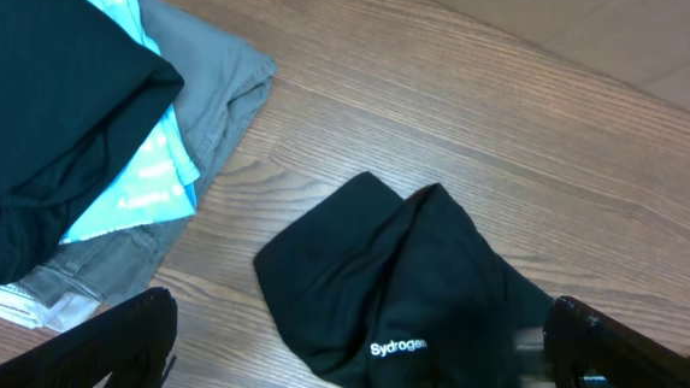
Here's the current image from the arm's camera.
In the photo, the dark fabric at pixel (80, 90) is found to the left of the gripper.
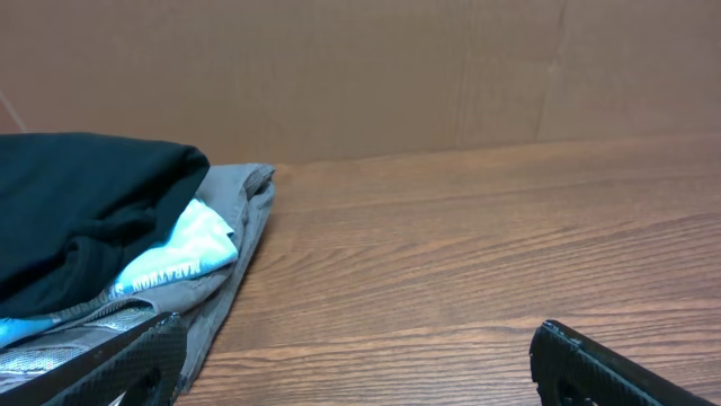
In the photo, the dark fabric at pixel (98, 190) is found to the left of the gripper.
